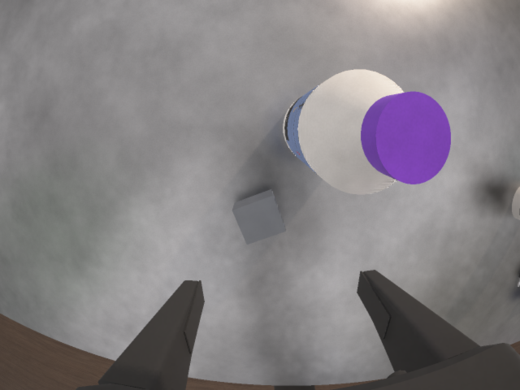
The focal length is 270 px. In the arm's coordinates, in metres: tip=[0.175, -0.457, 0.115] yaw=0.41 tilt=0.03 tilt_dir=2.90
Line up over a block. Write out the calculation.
Block: at (258, 217)
Going straight down, the gripper lands at: (271, 210)
Offset right in the picture ≈ -0.010 m
Offset up in the picture ≈ -0.005 m
Picture right, in the arm's axes = (cos(yaw), sin(yaw)) = (cos(0.41), sin(0.41)) = (0.917, 0.399)
Picture up, in the arm's axes = (-sin(yaw), cos(yaw)) = (-0.399, 0.917)
Move = offset right · picture right + offset up · picture up = -0.010 · (0.917, 0.399) + (-0.005) · (-0.399, 0.917) = (-0.007, -0.009) m
Target = tip + move = (0.175, -0.457) + (-0.007, -0.009) = (0.168, -0.466) m
Distance to move = √((-0.007)² + (-0.009)²) = 0.011 m
Lined up before the move (within 0.02 m)? 0.011 < 0.02, so yes
